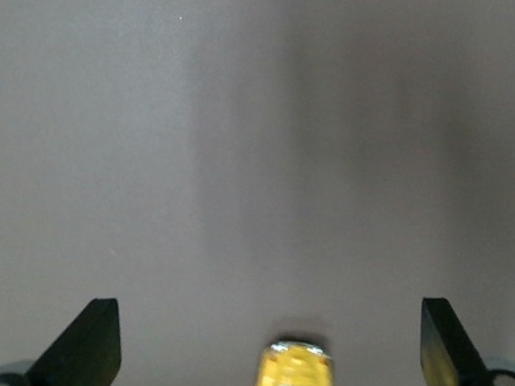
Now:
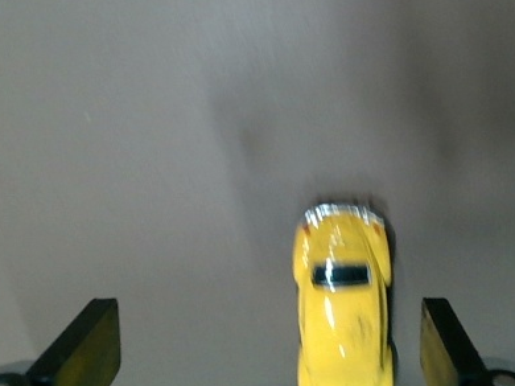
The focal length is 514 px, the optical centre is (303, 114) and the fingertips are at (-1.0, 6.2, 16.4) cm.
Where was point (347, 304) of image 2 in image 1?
out of view
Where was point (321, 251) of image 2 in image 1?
[280, 375]
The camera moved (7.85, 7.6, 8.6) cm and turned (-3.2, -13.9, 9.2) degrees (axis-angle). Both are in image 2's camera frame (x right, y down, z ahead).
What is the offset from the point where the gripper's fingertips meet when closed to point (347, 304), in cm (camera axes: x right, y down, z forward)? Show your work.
Match in image 1: out of view, so can't triangulate
Estimated depth ≈ 22.1 cm
Right of the camera = (x - centre x) × depth / focal length = (347 - 303) × 22.1 / 514 = 1.9 cm
Down from the camera = (y - centre y) × depth / focal length = (304 - 114) × 22.1 / 514 = 8.2 cm
From the fingertips = (right, down, depth) - fingertips = (1.9, 8.2, 22.1) - (-1.0, 6.2, 16.4) = (2.9, 2.0, 5.7) cm
Would closing now pinch that exact spot? no
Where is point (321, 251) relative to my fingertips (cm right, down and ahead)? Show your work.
Match in image 1: (280, 375)
Lens distortion: small
Without the rotation = (280, 375) rotated by (3.2, 13.9, -9.2) degrees = (445, 337)
Shift in x = 445 - 321 = 124 px
Pixels from centre = 445 - 303 = 142 px
Depth = (focal length × move right - pixels from centre × move ahead) / shift = (514 × 7.85 - 142 × 8.6) / 124 = (4034.9 - 1221.2) / 124 = 2813.7 / 124 = 22.7 cm
Right of the camera = (x - centre x) × depth / focal length = (321 - 303) × 22.7 / 514 = 0.8 cm
Down from the camera = (y - centre y) × depth / focal length = (251 - 114) × 22.7 / 514 = 6.1 cm
From the fingertips = (right, down, depth) - fingertips = (0.8, 6.1, 22.7) - (-1.0, 6.2, 16.4) = (1.8, -0.1, 6.3) cm
Would closing now pinch that exact spot? no
